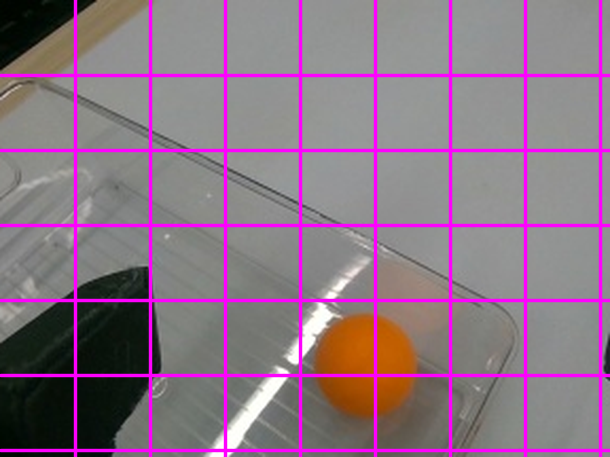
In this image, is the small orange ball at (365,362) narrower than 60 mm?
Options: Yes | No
Yes
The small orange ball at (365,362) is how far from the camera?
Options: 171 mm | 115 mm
171 mm
